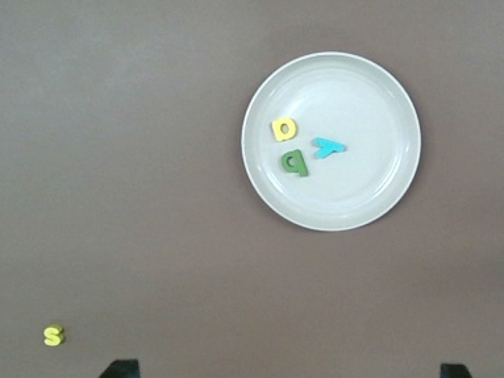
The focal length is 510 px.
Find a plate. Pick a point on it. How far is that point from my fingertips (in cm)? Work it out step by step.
Where the fingertips would meet: at (294, 374), depth ≈ 16.4 cm
Plate: at (332, 133), depth ≈ 58.3 cm
Forward = object depth − fingertip depth = 58.3 − 16.4 = 41.9 cm
Right of the fingertips ≈ 1.5 cm
Down from the fingertips ≈ -12.3 cm
Total distance = √(forward² + right² + down²) = √(41.9² + 1.5² + (-12.3)²) = 43.7 cm
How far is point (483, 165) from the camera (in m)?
0.59
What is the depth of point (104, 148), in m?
0.60
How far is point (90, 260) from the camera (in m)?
0.62
